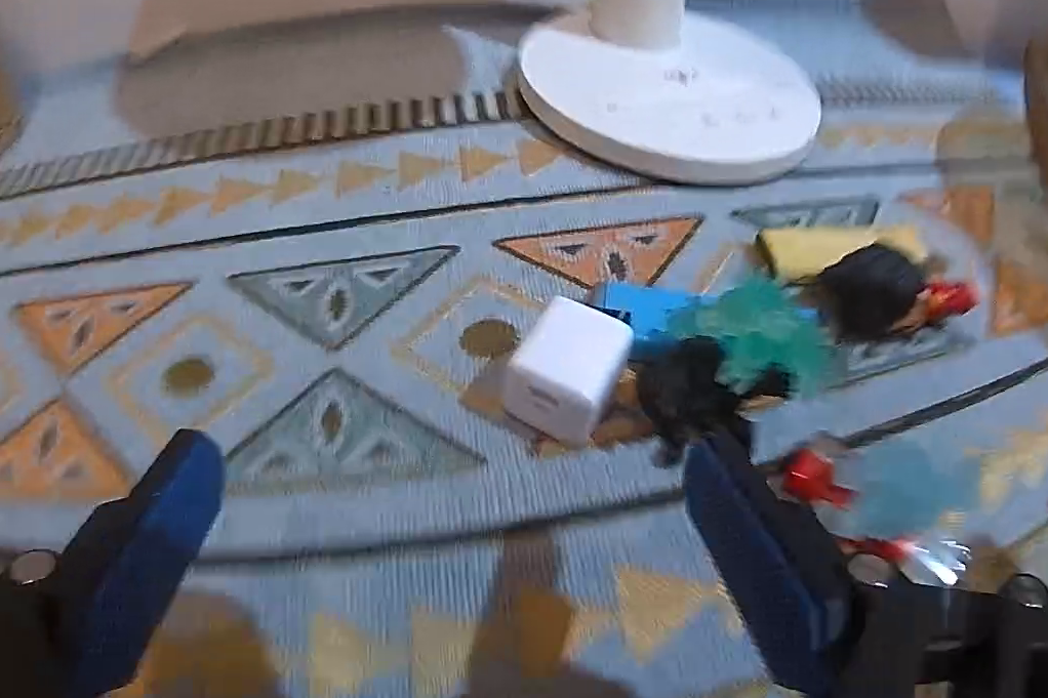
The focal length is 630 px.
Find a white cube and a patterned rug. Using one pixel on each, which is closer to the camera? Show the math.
White cube: at (560, 376), depth: about 15.9 cm
Patterned rug: at (452, 658), depth: about 13.1 cm
Compare the depths: 13.1 < 15.9
Answer: patterned rug
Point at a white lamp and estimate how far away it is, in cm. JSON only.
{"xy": [662, 89], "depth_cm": 27.7}
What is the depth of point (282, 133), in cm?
29.2
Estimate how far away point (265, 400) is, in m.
0.187
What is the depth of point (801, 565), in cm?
6.9
